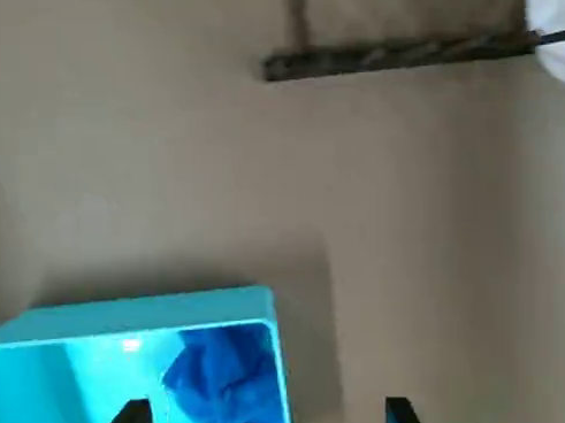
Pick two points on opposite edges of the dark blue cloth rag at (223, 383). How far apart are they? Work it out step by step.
Actual size ≈ 12.5 cm
Opposite edges: (169, 389), (277, 379)
Size in the image = √((277 - 169)² + (389 - 379)²) = 108 px
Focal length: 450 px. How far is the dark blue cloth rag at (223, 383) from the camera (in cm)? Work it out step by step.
Depth = focal length × actual size / size in the image = 450 × 12.5 / 108 = 52.1 cm
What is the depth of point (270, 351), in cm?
54.0
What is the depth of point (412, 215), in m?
0.494
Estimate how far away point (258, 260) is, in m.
0.512
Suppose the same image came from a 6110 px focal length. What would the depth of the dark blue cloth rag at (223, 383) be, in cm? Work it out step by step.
Depth = focal length × actual size / size in the image = 6110 × 12.5 / 108 = 707.2 cm
